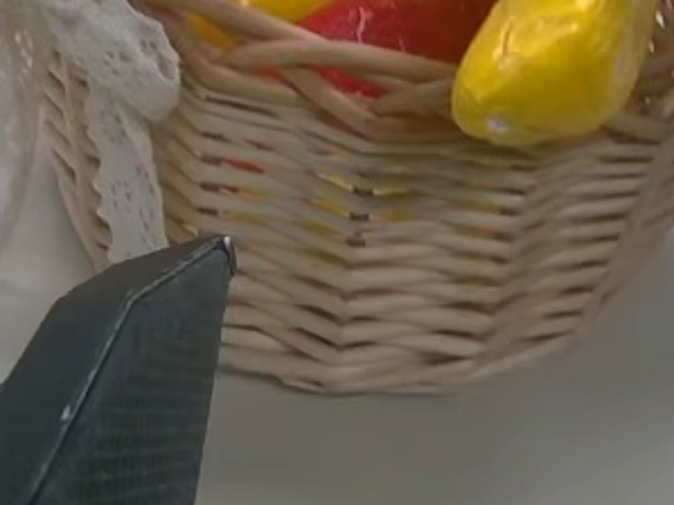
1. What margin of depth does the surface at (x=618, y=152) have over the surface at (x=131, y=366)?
0.113 m
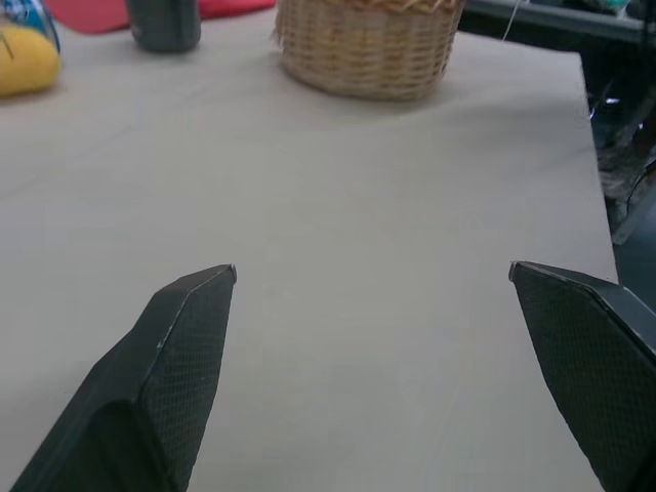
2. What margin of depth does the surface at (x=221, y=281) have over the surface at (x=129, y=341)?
0.028 m
